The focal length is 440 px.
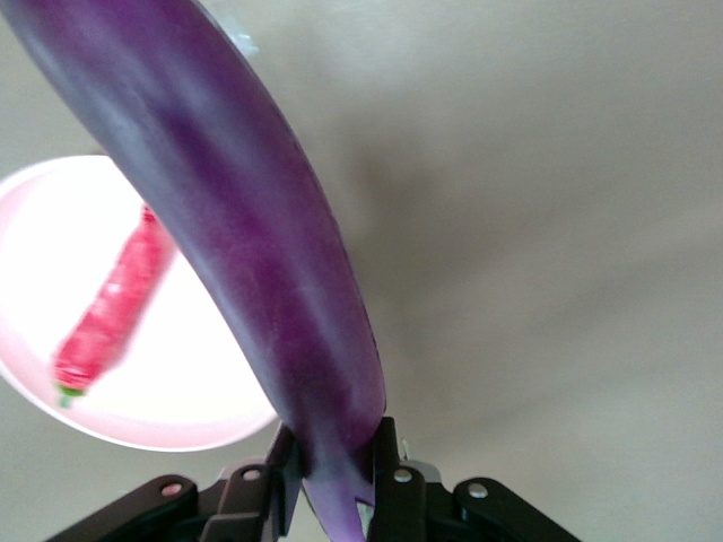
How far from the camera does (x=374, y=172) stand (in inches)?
9.43

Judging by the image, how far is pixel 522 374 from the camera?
295 mm

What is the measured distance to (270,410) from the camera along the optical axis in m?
0.28

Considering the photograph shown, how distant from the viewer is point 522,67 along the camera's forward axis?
0.22 m

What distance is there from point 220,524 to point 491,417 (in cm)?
25.7

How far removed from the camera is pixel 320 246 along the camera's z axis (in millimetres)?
110

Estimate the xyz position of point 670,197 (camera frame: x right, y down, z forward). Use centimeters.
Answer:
(17.1, -4.4, 24.3)

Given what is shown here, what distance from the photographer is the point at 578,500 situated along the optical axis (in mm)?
345

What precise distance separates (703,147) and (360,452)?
0.787 ft

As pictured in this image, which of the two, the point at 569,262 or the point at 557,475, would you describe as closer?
the point at 569,262

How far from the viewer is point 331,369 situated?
0.12 m

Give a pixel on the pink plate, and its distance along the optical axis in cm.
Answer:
[193,412], 29.8 cm

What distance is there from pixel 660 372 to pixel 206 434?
0.31m

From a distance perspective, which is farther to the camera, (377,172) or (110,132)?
(377,172)

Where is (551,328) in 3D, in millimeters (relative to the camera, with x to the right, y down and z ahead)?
(120, 33, 279)

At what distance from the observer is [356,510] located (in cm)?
14.6

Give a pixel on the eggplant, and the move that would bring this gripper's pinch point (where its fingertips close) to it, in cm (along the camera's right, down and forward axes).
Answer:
(260, 260), offset (-1.4, -6.6, -6.1)

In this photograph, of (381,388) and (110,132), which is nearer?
(110,132)

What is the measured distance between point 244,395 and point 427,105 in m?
0.21
